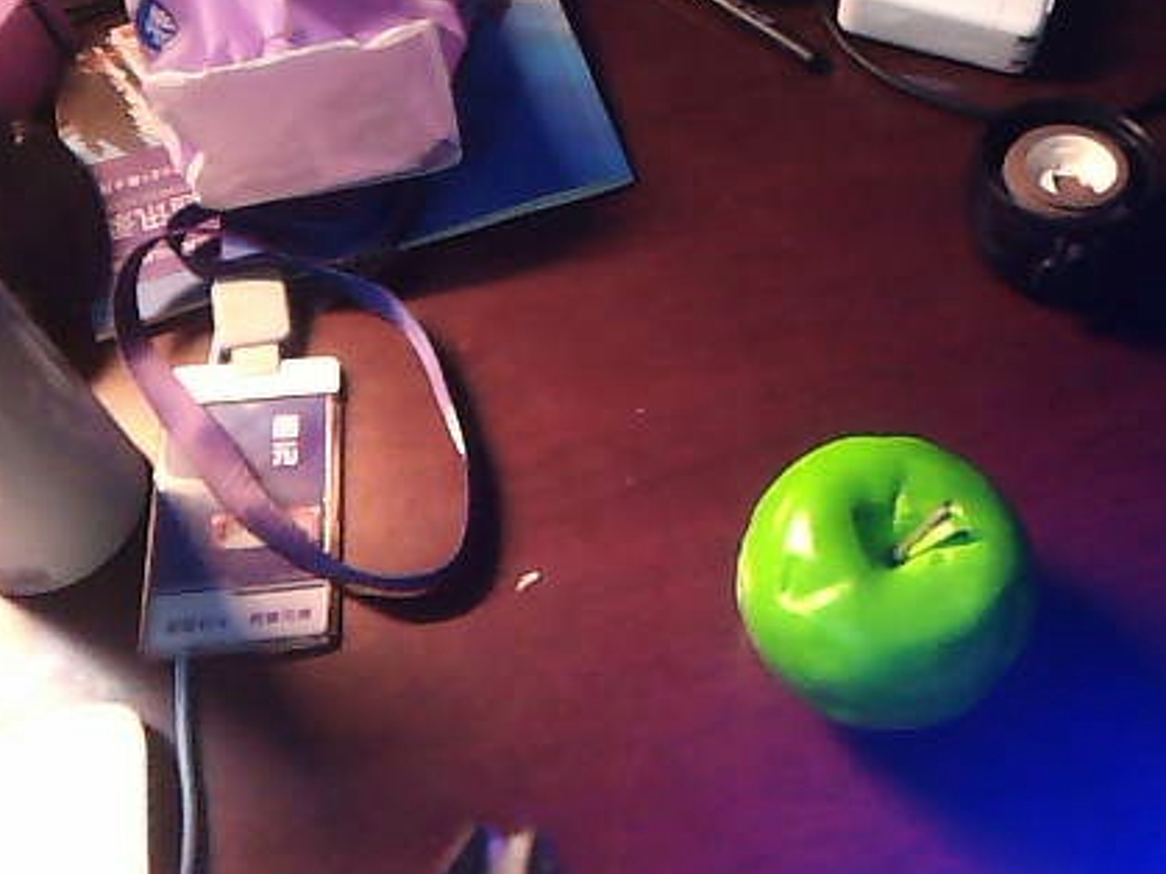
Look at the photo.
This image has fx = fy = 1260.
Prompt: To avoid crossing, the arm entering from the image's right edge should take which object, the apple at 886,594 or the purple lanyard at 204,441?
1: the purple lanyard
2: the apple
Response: 2

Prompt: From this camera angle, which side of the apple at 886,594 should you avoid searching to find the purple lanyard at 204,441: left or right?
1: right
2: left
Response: 1

